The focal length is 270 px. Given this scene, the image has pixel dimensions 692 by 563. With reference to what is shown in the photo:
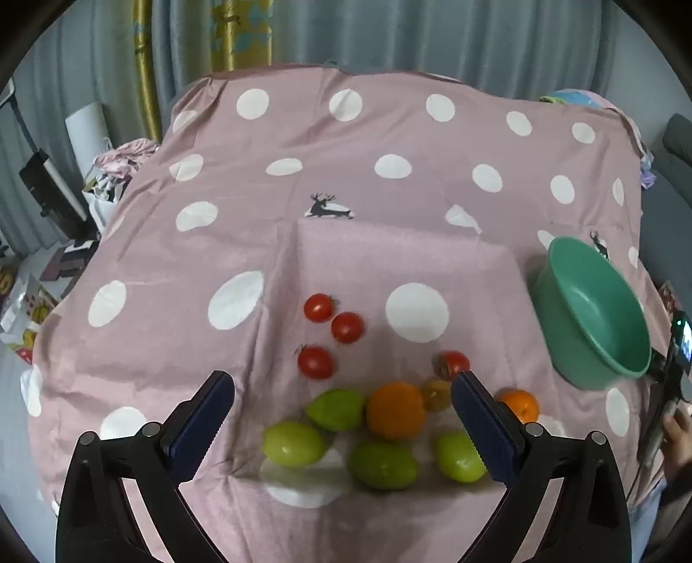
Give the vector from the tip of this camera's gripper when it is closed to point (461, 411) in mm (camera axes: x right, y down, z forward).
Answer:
(48, 12, -36)

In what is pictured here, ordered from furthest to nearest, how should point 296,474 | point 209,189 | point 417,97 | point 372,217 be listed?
point 417,97 > point 209,189 > point 372,217 > point 296,474

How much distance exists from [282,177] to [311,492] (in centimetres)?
44.3

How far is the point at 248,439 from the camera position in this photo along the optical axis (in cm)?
17.2

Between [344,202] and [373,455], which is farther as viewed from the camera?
[344,202]

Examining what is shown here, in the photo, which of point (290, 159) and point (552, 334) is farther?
point (290, 159)

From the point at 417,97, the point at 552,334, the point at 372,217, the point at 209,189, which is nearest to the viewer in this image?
the point at 552,334

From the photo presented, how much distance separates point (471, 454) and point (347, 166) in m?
0.469

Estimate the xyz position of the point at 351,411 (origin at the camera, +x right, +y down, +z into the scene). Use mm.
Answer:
(6, 81, 177)

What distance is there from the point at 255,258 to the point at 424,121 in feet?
1.433

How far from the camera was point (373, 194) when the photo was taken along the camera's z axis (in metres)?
0.400

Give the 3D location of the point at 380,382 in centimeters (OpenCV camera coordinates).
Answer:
(3.2, 7.5, 22.1)

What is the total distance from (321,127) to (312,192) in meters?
0.177

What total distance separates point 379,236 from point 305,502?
0.271 meters

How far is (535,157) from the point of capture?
41.8cm

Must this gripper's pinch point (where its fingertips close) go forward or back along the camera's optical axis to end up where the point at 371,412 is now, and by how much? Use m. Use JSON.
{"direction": "forward", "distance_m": 0.042}

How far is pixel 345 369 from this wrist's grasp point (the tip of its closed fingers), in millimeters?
101

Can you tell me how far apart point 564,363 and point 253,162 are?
0.573 metres

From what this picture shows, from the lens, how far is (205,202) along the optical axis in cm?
36.6

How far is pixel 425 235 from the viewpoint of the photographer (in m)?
0.303

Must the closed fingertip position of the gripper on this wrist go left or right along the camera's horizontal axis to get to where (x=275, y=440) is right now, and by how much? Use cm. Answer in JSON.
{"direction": "left", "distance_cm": 4.7}

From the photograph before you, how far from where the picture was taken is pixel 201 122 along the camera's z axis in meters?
0.401

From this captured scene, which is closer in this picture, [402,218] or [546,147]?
[402,218]

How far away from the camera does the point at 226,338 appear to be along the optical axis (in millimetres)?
217

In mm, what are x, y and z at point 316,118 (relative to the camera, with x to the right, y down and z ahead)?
(-53, -345, 434)

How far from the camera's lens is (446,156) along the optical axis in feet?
1.473

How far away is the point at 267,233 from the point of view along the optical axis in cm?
30.5
